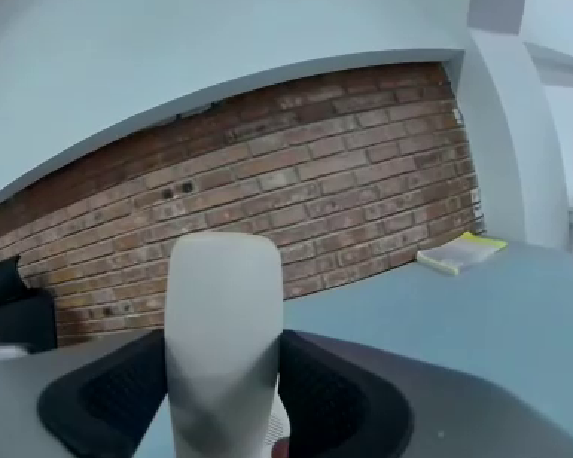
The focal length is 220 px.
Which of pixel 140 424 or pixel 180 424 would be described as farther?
pixel 180 424

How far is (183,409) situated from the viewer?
7.8 centimetres

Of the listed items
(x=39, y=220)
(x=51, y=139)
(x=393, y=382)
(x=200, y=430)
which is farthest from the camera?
(x=39, y=220)

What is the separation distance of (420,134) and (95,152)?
3.840ft

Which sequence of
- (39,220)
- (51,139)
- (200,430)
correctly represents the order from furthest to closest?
(39,220), (51,139), (200,430)

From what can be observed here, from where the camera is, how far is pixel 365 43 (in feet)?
1.84

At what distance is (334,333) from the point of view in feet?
1.71

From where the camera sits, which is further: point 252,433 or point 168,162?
point 168,162

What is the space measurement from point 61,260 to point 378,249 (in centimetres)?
120.4

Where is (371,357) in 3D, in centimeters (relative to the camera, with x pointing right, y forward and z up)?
(2.8, 6.8, -4.0)

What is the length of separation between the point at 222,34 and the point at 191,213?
1.811 feet

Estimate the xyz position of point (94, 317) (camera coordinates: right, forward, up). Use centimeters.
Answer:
(-74.0, 65.0, -37.1)

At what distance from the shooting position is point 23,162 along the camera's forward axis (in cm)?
42.2

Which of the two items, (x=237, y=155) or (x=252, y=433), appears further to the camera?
(x=237, y=155)

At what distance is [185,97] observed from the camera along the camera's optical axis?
512mm

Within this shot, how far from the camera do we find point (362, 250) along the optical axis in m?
0.76

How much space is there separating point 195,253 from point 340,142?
723mm

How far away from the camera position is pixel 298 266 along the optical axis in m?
0.74

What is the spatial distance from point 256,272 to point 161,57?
71.6 centimetres

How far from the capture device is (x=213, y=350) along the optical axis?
8.2cm

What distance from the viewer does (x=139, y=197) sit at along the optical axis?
637mm

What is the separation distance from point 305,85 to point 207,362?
80.4 centimetres

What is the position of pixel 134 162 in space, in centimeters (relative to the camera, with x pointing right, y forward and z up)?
(-50.0, 62.2, 22.8)
